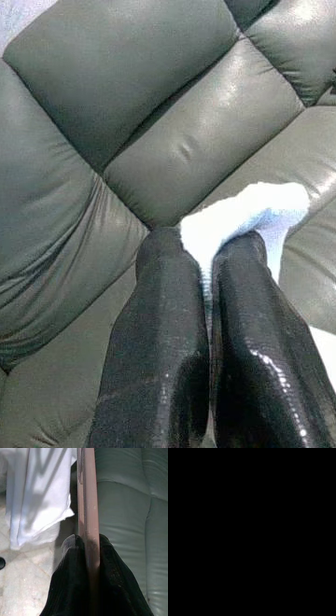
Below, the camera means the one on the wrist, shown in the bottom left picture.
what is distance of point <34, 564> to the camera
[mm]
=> 706 millimeters
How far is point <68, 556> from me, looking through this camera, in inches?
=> 2.7 inches
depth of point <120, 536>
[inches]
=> 18.3 inches
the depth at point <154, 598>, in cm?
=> 50.0 centimeters
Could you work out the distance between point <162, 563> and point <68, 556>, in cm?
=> 56.0 centimeters
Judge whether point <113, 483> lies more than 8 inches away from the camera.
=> yes
